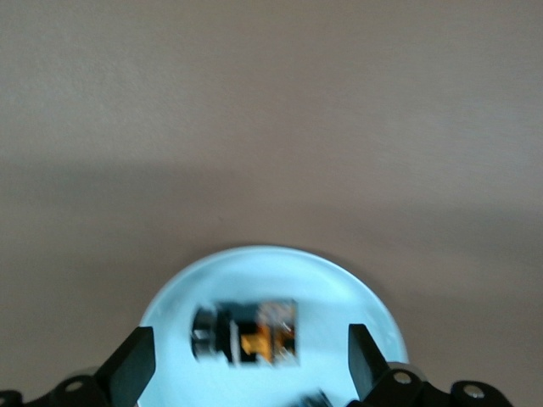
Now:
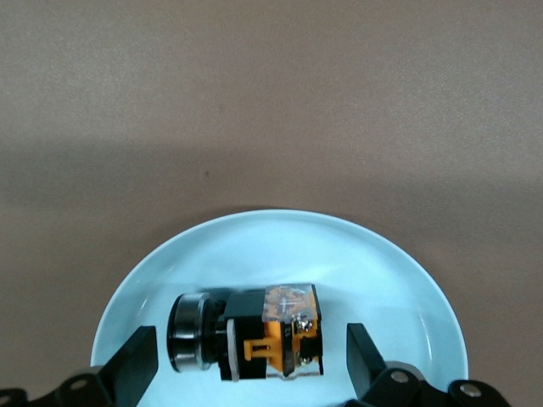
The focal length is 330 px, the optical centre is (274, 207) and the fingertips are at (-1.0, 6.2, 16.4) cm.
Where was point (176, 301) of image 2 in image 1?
[196, 310]
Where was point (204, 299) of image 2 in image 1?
[216, 309]
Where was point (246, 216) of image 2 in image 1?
[246, 251]
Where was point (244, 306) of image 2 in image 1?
[244, 315]
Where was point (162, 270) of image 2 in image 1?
[185, 288]
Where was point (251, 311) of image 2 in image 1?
[249, 319]
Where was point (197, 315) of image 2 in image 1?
[210, 320]
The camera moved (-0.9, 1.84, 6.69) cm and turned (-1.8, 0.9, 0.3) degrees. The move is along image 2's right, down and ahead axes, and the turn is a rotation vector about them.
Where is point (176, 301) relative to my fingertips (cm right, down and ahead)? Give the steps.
In image 1: (196, 310)
Lens distortion: small
Without the rotation = (196, 310) rotated by (1.8, -0.9, -0.3) degrees = (192, 300)
Shift in x = 192 − 176 = 16 px
Pixels from centre = 192 − 274 = -82 px
Depth = (focal length × move right − pixels from centre × move ahead) ÷ shift = (330 × (-0.9) − (-82) × 6.69) ÷ 16 = (-297 − (-548.58)) ÷ 16 = 251.58 ÷ 16 = 15.7 cm
Right of the camera = (x − centre x) × depth ÷ focal length = (176 − 274) × 15.7 ÷ 330 = -4.7 cm
Down from the camera = (y − centre y) × depth ÷ focal length = (301 − 207) × 15.7 ÷ 330 = 4.5 cm
From the fingertips = (right, down, depth) − fingertips = (-4.7, 4.5, 15.7) − (-1.0, 6.2, 16.4) = (-3.7, -1.7, -0.7) cm
If I closed now, would that point be between the fingertips? maybe
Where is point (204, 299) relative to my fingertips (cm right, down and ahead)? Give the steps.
In image 1: (216, 309)
Lens distortion: small
Without the rotation = (216, 309) rotated by (1.8, -0.9, -0.3) degrees = (212, 298)
Shift in x = 212 − 204 = 8 px, too small to triangulate
Estimated depth ≈ 15.3 cm
Right of the camera = (x − centre x) × depth ÷ focal length = (204 − 274) × 15.3 ÷ 330 = -3.2 cm
Down from the camera = (y − centre y) × depth ÷ focal length = (299 − 207) × 15.3 ÷ 330 = 4.3 cm
From the fingertips = (right, down, depth) − fingertips = (-3.2, 4.3, 15.3) − (-1.0, 6.2, 16.4) = (-2.2, -1.9, -1.1) cm
If I closed now, would that point be between the fingertips? no
